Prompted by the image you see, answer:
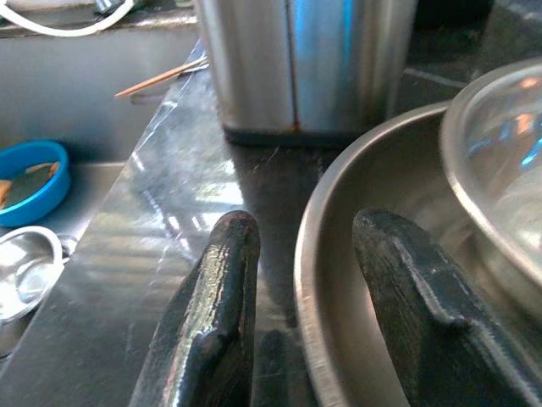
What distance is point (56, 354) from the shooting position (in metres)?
0.13

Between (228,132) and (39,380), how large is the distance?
0.15 metres

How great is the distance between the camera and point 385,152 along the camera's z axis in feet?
0.49

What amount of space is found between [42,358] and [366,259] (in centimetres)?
12.3

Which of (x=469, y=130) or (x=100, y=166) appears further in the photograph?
(x=100, y=166)

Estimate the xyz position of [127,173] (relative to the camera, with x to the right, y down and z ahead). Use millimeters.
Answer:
(-83, -15, 197)

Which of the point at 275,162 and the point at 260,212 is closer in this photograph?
the point at 260,212

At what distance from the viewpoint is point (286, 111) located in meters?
0.19

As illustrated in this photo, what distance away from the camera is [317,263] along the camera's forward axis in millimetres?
107

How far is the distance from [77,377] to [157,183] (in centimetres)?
10.0

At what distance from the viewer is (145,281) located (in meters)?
0.14

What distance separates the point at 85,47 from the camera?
1.414 feet

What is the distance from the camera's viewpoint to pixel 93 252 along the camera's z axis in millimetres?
159

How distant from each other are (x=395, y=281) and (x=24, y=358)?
137 mm

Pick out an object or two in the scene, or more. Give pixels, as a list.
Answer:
- shallow steel pan (339, 255)

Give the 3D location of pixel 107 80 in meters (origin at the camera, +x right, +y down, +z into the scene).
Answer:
(-0.220, -0.162, 0.458)

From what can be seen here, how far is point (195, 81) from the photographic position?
266mm

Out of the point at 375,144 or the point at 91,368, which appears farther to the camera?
the point at 375,144
